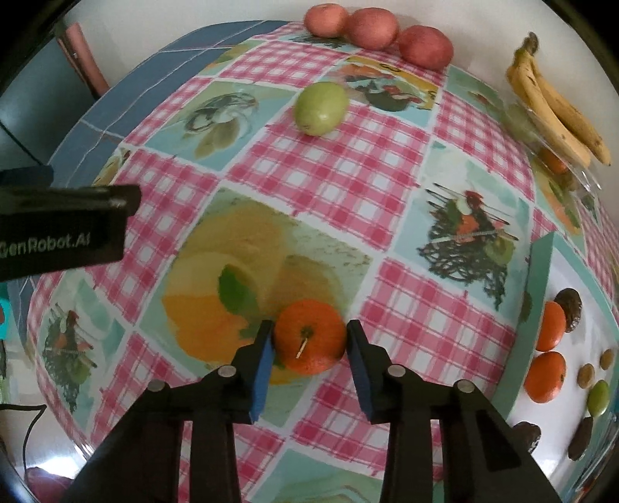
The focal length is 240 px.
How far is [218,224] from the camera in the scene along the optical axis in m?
0.144

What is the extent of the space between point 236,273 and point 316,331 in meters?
0.060

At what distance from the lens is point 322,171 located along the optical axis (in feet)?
0.505

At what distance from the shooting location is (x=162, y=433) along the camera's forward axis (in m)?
0.048

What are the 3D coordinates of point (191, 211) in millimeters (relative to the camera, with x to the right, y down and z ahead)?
(-81, -37, 147)

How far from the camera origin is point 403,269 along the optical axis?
0.134m

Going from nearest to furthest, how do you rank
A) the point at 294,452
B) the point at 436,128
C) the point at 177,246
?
the point at 294,452 → the point at 177,246 → the point at 436,128

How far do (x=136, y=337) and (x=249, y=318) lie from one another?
8.5 cm

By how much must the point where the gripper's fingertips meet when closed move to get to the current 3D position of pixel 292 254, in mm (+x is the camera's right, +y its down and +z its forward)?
(-10, -43, 9)

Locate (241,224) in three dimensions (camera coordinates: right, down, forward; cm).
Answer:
(-4.2, -2.6, 14.3)

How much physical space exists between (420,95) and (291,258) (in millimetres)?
216

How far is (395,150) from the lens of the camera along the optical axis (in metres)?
0.158

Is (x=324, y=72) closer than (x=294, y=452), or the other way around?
(x=294, y=452)

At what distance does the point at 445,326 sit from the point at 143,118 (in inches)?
13.81

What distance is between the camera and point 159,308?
12.9 cm

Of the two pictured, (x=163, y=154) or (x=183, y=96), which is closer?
(x=163, y=154)

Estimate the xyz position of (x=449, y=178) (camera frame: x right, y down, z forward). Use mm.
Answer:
(109, -68, 151)

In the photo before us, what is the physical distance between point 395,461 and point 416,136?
20.8cm

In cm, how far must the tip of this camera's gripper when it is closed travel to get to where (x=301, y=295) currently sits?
2.1

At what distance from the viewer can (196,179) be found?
155 mm

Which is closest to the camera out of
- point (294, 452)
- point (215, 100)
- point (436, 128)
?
point (294, 452)

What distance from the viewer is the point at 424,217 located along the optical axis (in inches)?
5.66

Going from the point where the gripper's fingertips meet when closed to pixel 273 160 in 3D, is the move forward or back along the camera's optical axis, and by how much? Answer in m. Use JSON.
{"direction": "forward", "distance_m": 0.028}

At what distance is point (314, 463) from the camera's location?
103 mm

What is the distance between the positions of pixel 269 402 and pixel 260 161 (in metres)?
0.158

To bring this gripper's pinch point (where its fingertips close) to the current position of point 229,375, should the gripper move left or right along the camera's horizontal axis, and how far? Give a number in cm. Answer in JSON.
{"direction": "left", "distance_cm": 2.9}

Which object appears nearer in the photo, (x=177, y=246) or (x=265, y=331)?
(x=265, y=331)
